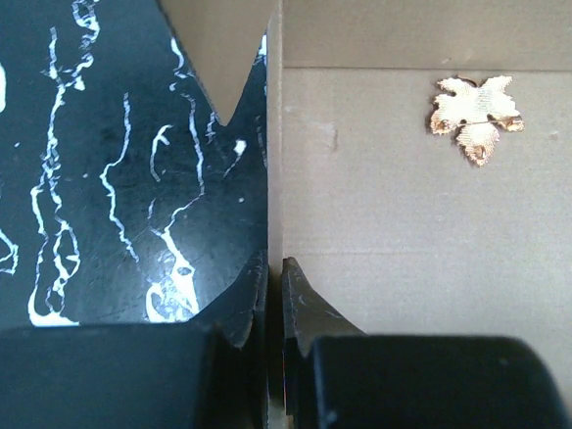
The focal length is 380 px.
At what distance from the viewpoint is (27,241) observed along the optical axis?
7.02 inches

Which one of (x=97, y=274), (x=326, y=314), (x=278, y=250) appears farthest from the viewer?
(x=97, y=274)

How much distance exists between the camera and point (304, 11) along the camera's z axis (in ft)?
0.501

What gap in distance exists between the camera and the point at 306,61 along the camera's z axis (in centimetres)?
18.3

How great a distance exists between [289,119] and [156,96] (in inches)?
2.60

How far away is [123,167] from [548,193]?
0.685ft

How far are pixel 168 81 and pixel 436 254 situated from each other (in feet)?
0.511

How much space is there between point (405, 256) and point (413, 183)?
3.6 centimetres

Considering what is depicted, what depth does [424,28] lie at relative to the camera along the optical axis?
163mm

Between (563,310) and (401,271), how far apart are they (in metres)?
0.082

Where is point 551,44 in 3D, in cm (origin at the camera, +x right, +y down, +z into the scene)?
(12.0, -7.7, 17.2)

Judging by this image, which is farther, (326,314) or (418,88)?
(418,88)

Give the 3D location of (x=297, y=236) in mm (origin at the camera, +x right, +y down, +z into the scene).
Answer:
(5, 11, 185)

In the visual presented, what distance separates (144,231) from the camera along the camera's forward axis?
18.2 cm

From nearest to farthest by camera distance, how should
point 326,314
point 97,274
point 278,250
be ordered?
point 326,314
point 278,250
point 97,274

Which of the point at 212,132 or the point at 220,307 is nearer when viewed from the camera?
the point at 220,307

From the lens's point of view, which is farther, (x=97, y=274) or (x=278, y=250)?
(x=97, y=274)

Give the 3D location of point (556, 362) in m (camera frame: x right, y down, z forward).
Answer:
(0.131, 0.072, 0.184)

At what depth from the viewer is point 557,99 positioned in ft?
0.620

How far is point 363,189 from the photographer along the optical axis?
18.7cm

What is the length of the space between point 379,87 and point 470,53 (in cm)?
4.3

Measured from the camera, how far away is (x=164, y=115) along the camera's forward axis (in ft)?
0.608

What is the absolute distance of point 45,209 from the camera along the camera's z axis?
18.0cm
